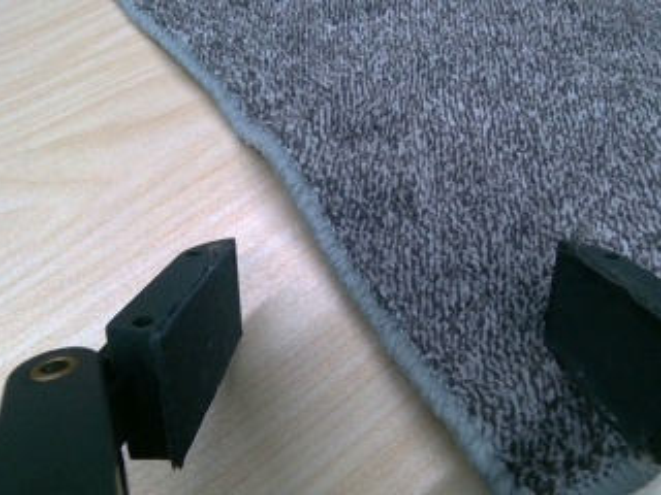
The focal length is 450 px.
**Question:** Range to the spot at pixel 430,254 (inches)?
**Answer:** 3.8 inches

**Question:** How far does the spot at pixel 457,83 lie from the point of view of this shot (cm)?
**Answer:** 12.9 centimeters

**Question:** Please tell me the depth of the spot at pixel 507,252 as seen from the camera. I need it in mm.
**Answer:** 95 millimeters

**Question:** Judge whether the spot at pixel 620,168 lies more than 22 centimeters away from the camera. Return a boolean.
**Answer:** false

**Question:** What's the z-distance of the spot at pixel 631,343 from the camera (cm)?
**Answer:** 6.8 centimeters

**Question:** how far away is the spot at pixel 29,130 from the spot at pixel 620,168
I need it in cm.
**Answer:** 16.7 centimeters

